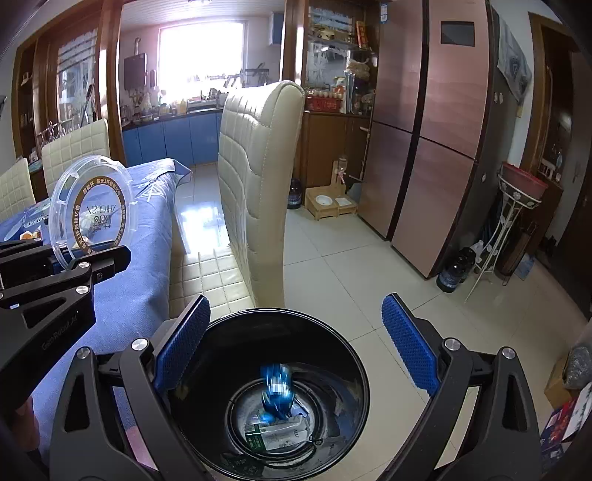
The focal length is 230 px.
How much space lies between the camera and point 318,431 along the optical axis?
323 mm

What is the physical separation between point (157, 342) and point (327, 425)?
45.1 cm

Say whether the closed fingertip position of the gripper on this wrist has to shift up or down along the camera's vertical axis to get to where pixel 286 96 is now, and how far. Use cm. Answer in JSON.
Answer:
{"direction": "up", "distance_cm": 20.6}

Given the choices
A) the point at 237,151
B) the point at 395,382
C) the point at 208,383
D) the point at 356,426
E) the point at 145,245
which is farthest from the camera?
the point at 395,382

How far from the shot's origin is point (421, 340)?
0.07 metres

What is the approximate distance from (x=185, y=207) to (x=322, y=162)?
4.309 ft

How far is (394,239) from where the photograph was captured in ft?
4.87

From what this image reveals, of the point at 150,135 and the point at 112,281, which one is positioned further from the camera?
the point at 150,135

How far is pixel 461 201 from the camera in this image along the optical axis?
93.7 centimetres

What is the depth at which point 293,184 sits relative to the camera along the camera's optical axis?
1.90 m

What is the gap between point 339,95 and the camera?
1548mm

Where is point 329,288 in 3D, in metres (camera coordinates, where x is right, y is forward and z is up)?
(0.186, 1.224, -0.279)

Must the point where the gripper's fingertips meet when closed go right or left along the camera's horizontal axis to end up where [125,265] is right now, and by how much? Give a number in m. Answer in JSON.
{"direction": "left", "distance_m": 0.122}

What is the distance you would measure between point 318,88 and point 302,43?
0.53m

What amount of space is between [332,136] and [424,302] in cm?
139.4

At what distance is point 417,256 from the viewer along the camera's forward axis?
1311 mm

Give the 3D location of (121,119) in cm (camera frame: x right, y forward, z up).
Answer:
(-264.7, 238.4, 180.5)

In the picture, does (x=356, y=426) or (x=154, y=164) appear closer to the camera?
(x=356, y=426)

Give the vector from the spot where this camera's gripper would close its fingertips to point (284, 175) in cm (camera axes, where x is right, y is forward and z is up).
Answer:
(-1.5, 16.9, 12.0)

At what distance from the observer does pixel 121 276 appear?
0.22 meters

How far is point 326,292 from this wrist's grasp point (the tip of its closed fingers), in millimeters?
1115

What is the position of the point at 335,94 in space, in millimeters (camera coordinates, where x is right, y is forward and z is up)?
(321, 1532, 1128)

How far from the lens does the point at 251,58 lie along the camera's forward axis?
2674 millimetres

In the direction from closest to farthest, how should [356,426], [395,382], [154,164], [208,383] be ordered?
[356,426], [208,383], [154,164], [395,382]

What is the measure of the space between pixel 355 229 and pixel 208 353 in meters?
1.56

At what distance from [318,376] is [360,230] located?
146.2 cm
